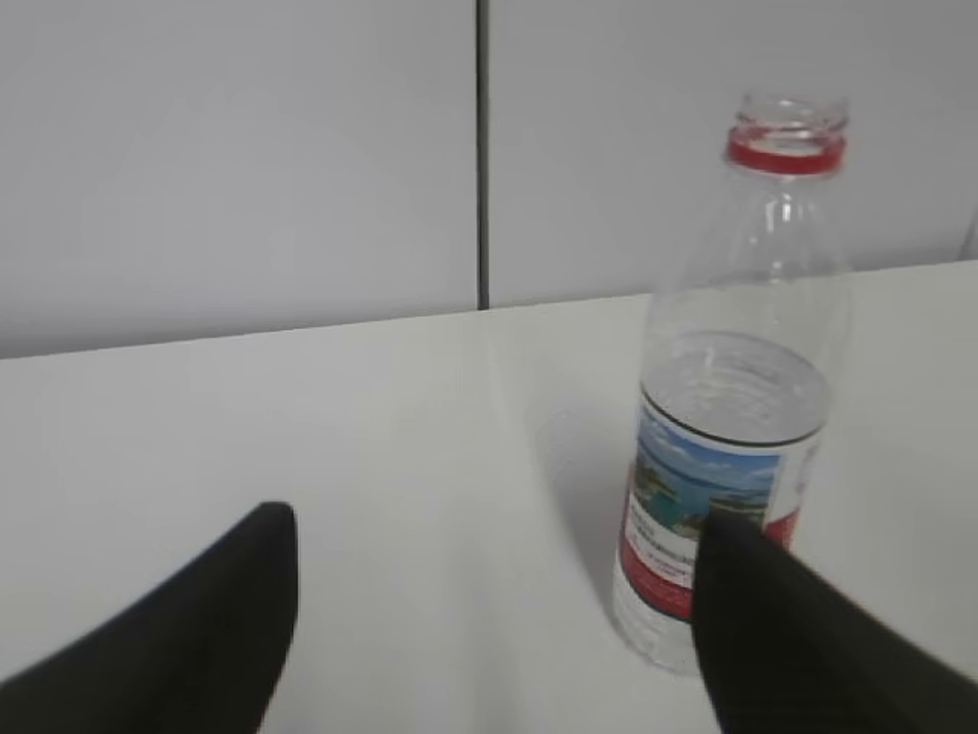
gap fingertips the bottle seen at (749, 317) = 13 centimetres.
